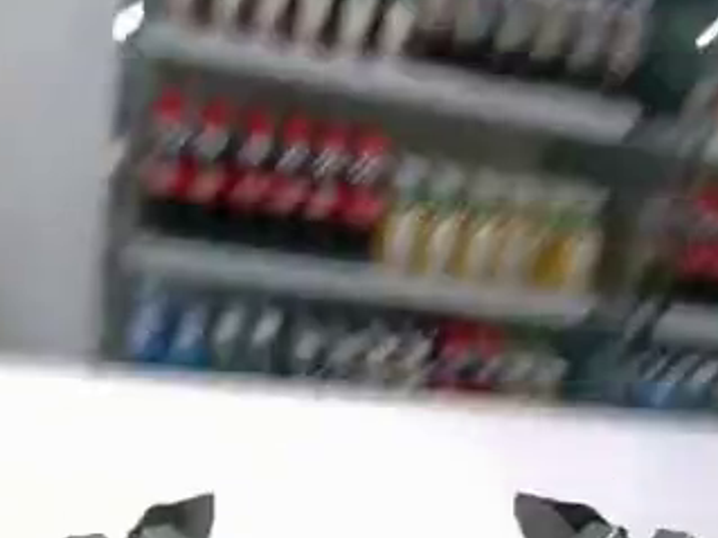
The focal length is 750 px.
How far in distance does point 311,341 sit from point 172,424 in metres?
0.903

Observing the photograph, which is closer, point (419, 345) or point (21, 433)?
point (21, 433)

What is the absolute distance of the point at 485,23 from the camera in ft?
4.433

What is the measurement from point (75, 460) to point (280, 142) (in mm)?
942

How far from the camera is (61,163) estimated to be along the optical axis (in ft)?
5.692

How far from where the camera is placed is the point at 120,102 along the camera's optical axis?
3.656ft

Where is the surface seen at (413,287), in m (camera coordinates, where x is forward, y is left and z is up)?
(1.365, -0.097, -0.035)

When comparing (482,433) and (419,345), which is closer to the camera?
(482,433)

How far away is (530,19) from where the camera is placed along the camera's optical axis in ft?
4.467

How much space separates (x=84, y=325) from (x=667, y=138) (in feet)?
4.525

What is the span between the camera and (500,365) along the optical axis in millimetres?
1475

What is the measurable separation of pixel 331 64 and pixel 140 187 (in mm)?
398

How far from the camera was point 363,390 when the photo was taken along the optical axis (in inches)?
55.65

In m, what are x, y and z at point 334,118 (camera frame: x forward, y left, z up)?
(1.627, 0.056, 0.321)

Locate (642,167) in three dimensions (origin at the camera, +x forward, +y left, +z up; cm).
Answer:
(141.0, -52.1, 18.4)

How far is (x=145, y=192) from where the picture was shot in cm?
131.7

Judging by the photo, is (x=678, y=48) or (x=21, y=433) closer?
(x=21, y=433)

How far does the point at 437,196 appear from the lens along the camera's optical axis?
1.392m

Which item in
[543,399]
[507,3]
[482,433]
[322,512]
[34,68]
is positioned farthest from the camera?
[34,68]

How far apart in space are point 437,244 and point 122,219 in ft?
1.856

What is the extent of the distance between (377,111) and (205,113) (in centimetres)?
43.9

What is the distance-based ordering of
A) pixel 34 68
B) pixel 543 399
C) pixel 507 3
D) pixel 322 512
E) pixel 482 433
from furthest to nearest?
pixel 34 68, pixel 543 399, pixel 507 3, pixel 482 433, pixel 322 512

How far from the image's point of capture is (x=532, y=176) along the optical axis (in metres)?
1.767
